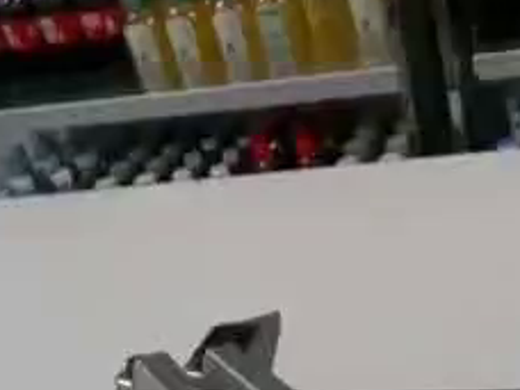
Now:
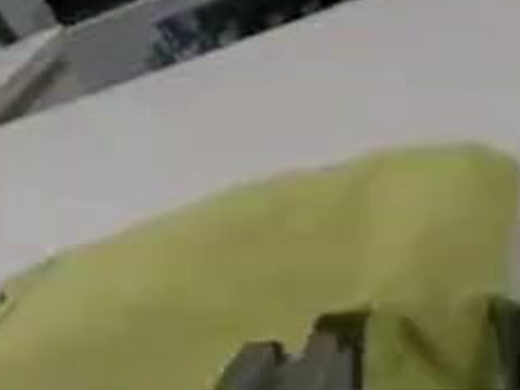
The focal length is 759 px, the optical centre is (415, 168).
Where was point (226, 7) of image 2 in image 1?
[94, 130]
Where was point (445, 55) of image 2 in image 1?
[172, 259]
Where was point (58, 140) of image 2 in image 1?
out of view
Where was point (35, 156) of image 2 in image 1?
out of view
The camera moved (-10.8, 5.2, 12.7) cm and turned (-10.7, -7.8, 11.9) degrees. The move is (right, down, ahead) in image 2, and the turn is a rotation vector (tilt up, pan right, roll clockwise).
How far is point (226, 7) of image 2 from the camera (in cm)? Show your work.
Same point in image 1: (94, 130)
Lens distortion: small
Corrected for the turn = (94, 130) rotated by (10.7, 7.8, -11.9) degrees = (189, 47)
Shift in y = 47 - 7 = 40 px
Pixels from centre = 47 - 168 = -121 px
Depth = (focal length * move down - pixels from centre * move ahead) / shift = (759 * 5.2 - (-121) * 12.7) / 40 = (3946.8 - (-1536.7)) / 40 = 5483.5 / 40 = 137.1 cm
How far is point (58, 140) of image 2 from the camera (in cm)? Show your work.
Same point in image 1: out of view, so can't triangulate
Depth by eye ~ 58.4 cm
